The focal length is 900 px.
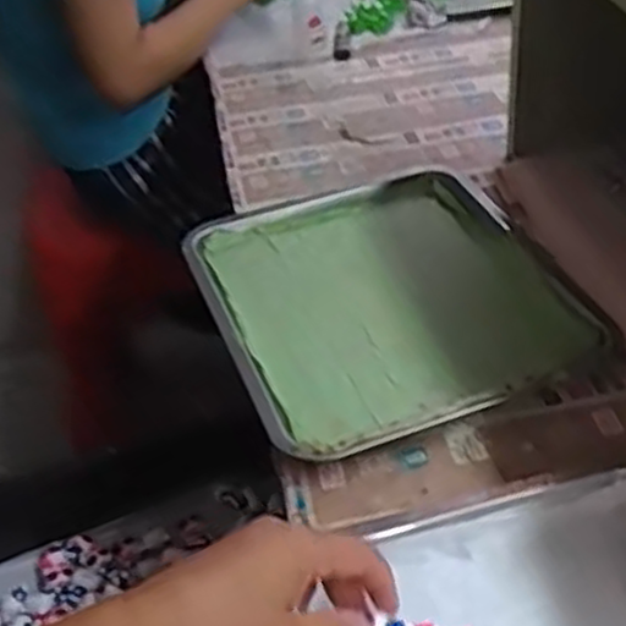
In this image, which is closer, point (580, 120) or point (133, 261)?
point (580, 120)

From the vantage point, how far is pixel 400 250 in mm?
747

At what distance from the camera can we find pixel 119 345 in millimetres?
1730

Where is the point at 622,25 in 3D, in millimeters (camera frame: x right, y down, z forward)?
(255, -235, 746)

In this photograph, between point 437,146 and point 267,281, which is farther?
point 437,146

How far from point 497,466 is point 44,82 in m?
0.913

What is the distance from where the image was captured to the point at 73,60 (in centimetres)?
114.9

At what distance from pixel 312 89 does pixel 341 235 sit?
33.2 cm

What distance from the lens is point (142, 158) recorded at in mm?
1218

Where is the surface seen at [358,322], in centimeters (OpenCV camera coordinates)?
(3.5, 0.8, 68.8)

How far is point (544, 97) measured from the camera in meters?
0.805

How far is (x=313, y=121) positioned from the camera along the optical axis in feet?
3.245

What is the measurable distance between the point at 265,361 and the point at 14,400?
1236mm

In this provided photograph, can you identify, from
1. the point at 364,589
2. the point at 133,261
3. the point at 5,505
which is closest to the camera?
the point at 364,589

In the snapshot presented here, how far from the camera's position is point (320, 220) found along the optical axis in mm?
815

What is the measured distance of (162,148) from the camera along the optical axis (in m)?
1.198

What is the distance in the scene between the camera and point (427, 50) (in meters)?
1.106

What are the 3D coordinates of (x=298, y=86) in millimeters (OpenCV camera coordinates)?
(-14, -258, 1074)

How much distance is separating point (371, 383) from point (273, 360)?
0.257ft

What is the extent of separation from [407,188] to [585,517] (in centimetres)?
40.1

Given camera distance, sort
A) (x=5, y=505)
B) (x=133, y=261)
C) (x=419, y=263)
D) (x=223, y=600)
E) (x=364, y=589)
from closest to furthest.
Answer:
(x=223, y=600) < (x=364, y=589) < (x=419, y=263) < (x=5, y=505) < (x=133, y=261)

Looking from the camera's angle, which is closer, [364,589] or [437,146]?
[364,589]

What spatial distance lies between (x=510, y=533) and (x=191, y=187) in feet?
2.864
